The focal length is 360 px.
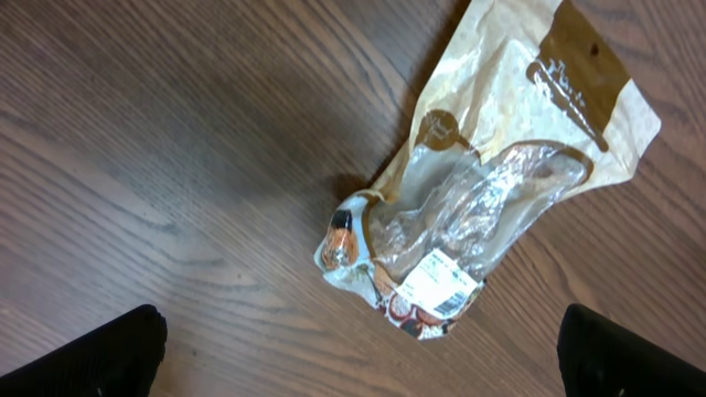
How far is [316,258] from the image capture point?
0.244 m

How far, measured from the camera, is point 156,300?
0.245 meters

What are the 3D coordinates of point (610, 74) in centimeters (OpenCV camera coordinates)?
(15.2, -7.4, 21.1)

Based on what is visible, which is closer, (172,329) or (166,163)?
(166,163)

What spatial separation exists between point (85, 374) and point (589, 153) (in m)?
0.230

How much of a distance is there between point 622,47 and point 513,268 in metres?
0.158

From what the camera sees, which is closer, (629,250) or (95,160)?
(95,160)

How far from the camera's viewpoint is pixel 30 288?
232mm

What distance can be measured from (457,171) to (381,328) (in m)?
0.139

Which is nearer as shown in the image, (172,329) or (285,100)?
(285,100)

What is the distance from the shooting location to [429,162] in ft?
0.683

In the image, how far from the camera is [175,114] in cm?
20.2

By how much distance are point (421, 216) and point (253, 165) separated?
106mm

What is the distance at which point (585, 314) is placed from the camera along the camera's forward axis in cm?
7.6

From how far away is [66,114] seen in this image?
0.196m

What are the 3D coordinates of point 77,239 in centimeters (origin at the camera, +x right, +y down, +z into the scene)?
(-17.4, 2.5, 22.3)

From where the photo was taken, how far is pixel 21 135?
0.198m
